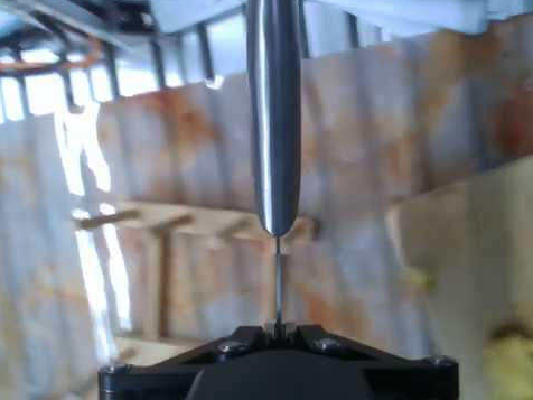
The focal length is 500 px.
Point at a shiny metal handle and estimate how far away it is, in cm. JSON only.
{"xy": [274, 53], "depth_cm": 14.2}
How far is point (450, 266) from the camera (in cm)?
37.8
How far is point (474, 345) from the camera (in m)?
0.380
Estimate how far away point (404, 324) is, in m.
0.404
